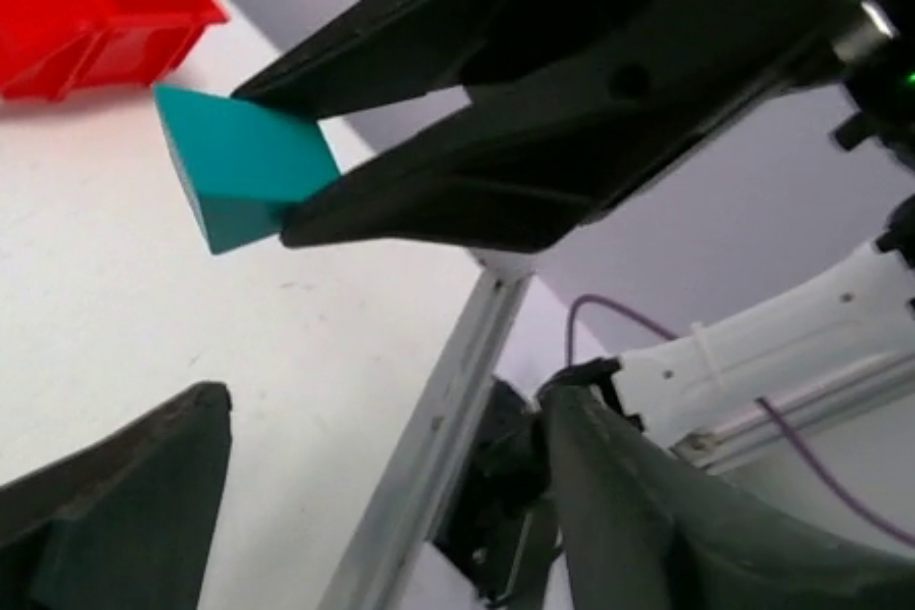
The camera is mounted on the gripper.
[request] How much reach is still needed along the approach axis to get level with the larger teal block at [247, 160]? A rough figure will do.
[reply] Roughly 5 cm.
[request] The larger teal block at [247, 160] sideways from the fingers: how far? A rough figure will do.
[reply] Left: 3 cm.
